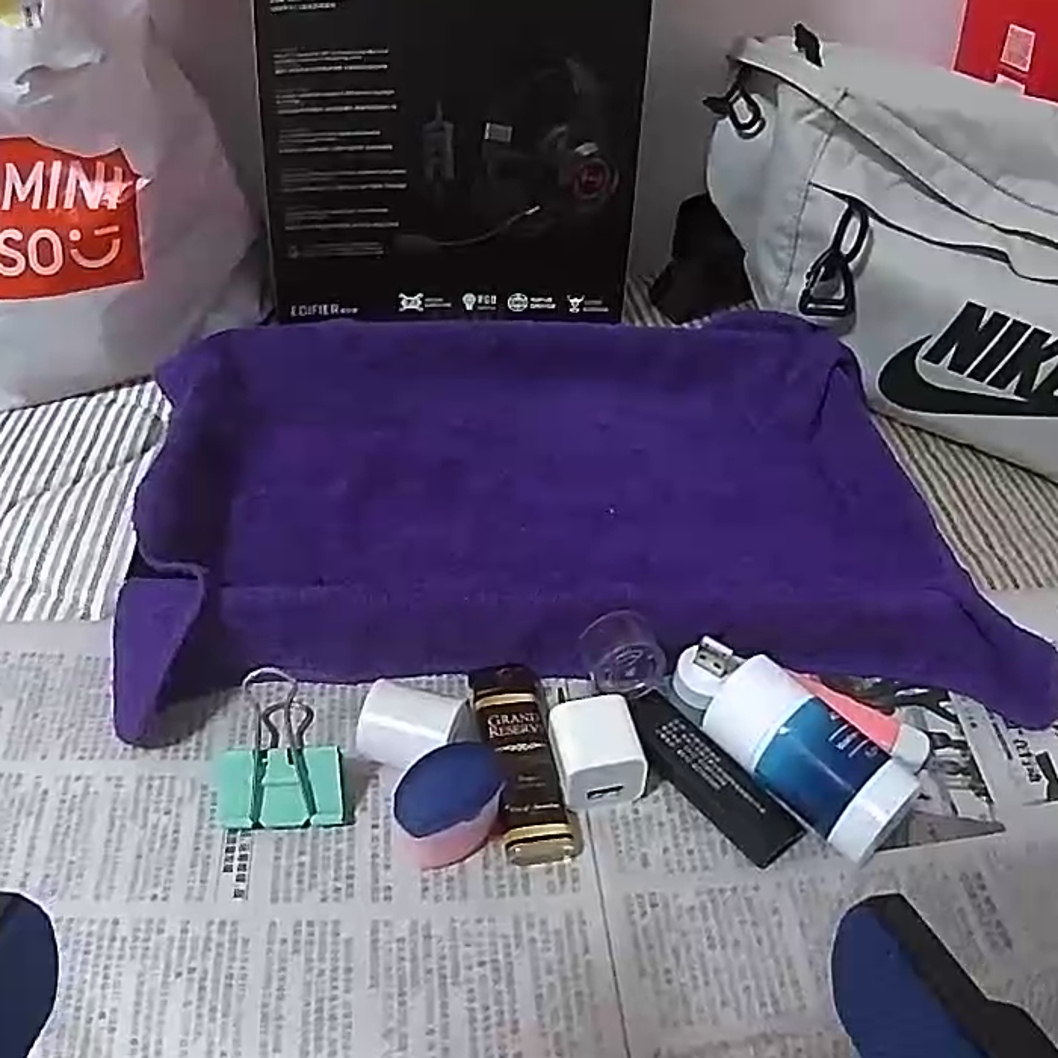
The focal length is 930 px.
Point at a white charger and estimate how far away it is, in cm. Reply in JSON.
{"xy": [600, 754], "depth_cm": 29.3}
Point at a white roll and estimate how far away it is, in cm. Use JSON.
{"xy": [407, 717], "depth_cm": 30.2}
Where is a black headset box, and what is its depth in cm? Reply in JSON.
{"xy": [457, 139], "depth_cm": 45.1}
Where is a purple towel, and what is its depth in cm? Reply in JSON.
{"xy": [540, 479], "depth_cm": 42.5}
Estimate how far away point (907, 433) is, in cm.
47.1
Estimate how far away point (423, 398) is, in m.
0.468
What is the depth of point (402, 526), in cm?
39.9
